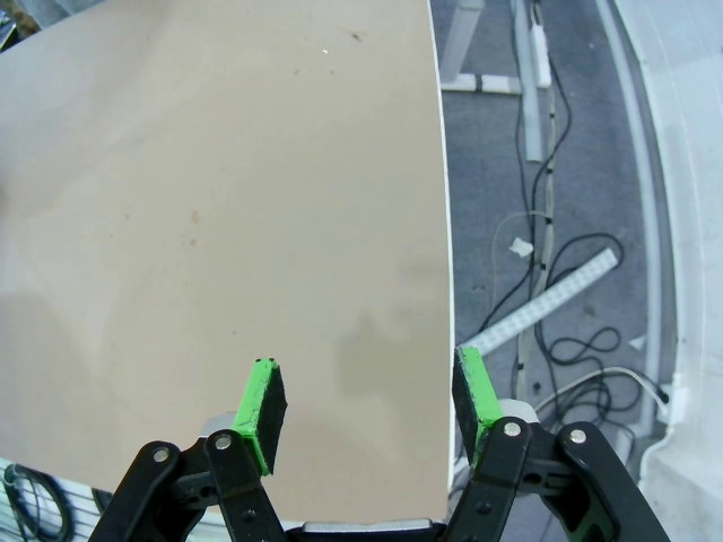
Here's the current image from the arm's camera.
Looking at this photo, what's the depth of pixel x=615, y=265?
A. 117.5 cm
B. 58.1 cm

A.

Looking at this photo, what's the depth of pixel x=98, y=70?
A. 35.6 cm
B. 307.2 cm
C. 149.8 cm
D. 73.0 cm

A.

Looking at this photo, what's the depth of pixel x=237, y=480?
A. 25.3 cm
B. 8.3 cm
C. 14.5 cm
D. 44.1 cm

B.

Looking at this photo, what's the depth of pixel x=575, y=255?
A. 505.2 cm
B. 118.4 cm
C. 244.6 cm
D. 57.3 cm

B.

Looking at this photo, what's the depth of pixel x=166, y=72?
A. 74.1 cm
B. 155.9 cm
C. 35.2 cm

C.

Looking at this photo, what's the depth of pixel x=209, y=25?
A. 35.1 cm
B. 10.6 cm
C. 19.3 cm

A.

